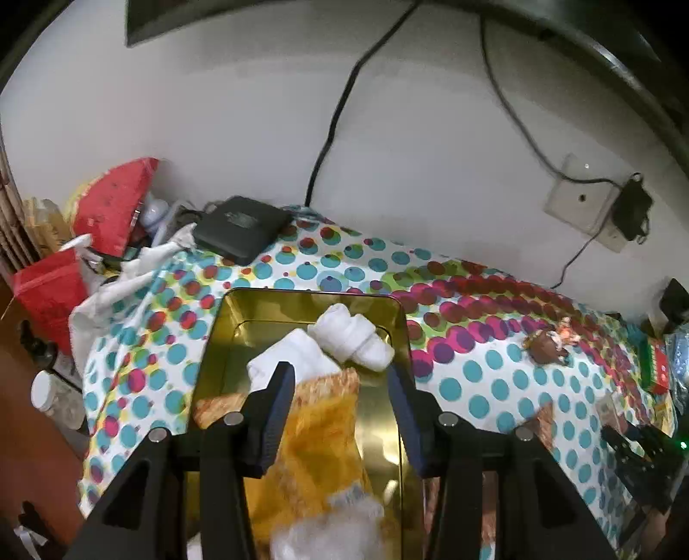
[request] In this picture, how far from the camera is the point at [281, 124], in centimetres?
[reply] It's roughly 27.0 centimetres from the lens.
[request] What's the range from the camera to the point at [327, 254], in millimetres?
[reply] I'd say 328 millimetres.
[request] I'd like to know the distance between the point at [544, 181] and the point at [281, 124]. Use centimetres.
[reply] Best guess: 32.7 centimetres.
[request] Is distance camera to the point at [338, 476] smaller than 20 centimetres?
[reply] Yes
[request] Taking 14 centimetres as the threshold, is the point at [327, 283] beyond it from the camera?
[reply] Yes
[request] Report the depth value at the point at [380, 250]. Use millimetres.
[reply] Its depth is about 339 millimetres.
